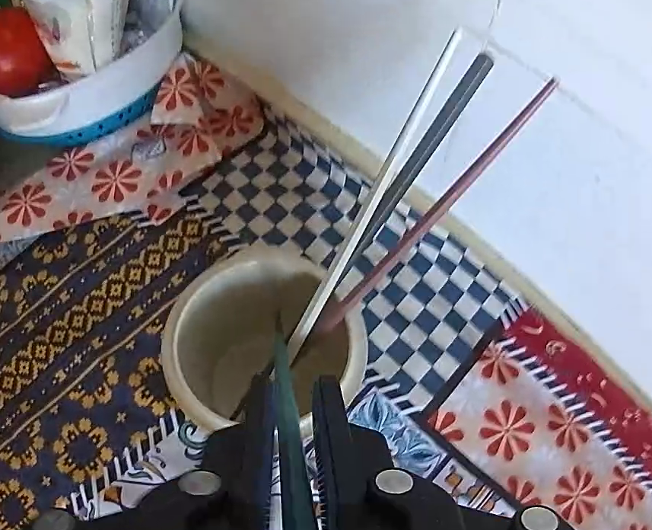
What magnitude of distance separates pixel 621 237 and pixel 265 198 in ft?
0.811

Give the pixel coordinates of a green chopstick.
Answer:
[300, 519]

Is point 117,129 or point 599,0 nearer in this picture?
point 599,0

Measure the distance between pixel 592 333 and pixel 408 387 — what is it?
12.5 cm

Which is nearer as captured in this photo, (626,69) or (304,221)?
(626,69)

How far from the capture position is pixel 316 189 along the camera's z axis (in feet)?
1.171

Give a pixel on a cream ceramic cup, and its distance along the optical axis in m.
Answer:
(186, 352), 0.209 m

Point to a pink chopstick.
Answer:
(460, 184)

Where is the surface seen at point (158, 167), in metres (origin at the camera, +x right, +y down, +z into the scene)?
(-0.127, -0.075, 0.338)

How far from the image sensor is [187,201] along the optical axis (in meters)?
0.348

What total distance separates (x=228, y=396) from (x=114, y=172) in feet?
0.683

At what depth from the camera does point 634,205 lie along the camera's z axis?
0.622 ft

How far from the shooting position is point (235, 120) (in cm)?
38.7

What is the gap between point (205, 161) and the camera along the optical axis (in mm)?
323

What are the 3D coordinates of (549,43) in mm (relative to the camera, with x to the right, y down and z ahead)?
(100, -96, 173)

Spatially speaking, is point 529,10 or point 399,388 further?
point 399,388

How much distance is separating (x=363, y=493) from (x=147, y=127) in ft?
1.197

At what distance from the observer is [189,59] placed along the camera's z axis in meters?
0.341

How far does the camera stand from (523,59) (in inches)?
7.45

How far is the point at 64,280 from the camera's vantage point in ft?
1.016
